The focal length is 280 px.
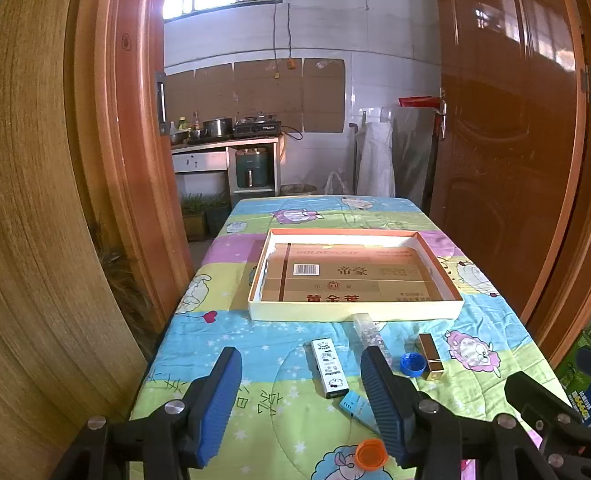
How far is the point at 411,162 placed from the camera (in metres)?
1.70

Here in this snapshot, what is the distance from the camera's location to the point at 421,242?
19.82 inches

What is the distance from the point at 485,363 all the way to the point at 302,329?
248 millimetres

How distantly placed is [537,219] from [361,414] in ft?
2.23

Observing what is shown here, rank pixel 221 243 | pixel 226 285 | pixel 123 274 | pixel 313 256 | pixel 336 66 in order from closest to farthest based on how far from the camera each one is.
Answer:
1. pixel 123 274
2. pixel 226 285
3. pixel 313 256
4. pixel 221 243
5. pixel 336 66

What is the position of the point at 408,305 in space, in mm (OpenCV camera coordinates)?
(147, 82, 332)

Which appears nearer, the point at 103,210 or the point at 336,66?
the point at 103,210

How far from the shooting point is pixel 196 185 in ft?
6.92

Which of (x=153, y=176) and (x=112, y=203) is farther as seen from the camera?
(x=153, y=176)

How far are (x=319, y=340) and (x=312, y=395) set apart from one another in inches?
2.87

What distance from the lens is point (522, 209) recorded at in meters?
0.58

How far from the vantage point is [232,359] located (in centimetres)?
10.6

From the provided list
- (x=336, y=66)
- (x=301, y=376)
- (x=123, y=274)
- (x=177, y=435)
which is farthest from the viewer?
(x=336, y=66)

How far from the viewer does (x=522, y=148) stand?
1.838 feet

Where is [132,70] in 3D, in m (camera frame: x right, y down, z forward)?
(-0.203, -0.223, 0.258)

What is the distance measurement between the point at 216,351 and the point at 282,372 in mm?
87

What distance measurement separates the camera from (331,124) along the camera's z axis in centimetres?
215.9

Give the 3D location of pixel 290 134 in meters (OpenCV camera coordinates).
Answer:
(-0.044, -0.875, 2.190)

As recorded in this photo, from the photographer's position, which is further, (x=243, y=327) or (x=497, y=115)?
(x=497, y=115)

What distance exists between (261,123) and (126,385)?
1757mm

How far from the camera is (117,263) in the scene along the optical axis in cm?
30.9

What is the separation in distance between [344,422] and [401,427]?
0.657 ft

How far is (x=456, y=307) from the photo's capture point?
0.33 meters
